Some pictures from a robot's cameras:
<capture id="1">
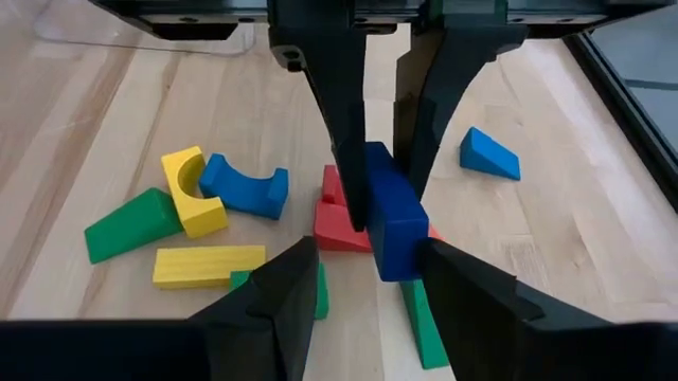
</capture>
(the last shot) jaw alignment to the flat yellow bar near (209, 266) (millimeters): left by 99, then down by 71
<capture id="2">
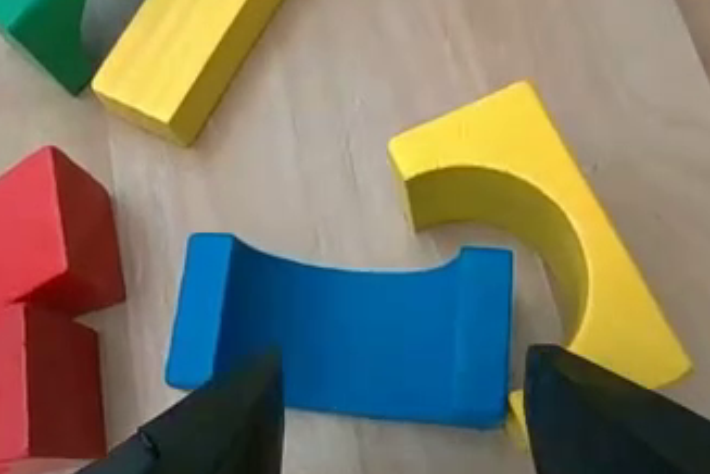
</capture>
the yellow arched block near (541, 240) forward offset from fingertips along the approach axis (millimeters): 39
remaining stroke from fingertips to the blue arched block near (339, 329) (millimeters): 31
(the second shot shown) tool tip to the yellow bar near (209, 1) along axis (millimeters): 81
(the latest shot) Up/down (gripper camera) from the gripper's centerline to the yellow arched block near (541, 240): up
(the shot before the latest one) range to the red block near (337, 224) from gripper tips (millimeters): 143
